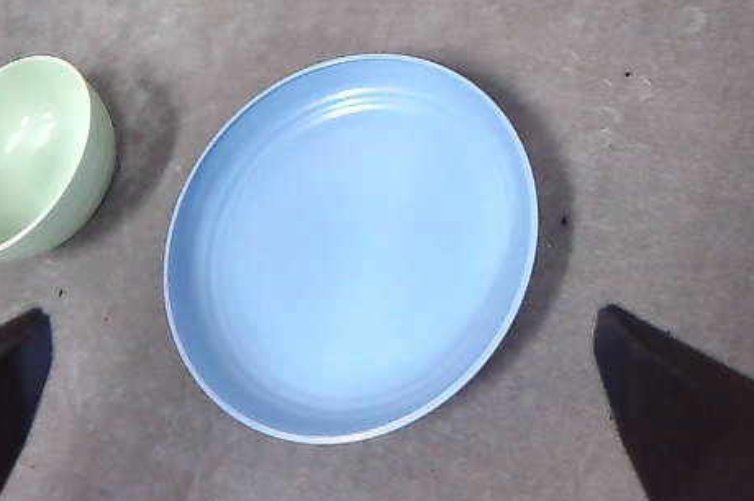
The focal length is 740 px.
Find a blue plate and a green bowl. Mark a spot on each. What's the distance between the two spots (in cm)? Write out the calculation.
Blue plate: at (351, 244), depth ≈ 37.9 cm
Green bowl: at (17, 161), depth ≈ 52.4 cm
Difference across the image ≈ 23.5 cm
Depth difference = 52.4 - 37.9 = 14.5 cm
Straight-line distance = sqrt(difference across the image^2 + depth difference^2) = sqrt(23.5^2 + 14.5^2) = 27.6 cm
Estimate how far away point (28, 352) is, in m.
0.114
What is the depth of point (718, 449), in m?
0.089
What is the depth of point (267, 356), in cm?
36.8
